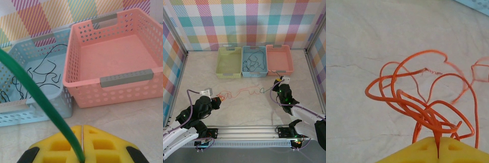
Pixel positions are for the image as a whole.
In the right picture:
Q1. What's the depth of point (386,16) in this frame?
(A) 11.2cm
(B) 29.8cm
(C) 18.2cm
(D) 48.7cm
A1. (B) 29.8cm

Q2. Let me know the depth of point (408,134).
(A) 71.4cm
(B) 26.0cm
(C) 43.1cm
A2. (B) 26.0cm

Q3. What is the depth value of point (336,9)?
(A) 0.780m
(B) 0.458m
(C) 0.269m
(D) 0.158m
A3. (C) 0.269m

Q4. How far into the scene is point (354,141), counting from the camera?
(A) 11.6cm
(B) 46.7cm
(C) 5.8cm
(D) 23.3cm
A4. (D) 23.3cm

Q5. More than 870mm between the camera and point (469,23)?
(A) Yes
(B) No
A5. (B) No

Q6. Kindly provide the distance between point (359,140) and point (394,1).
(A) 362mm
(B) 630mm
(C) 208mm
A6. (C) 208mm

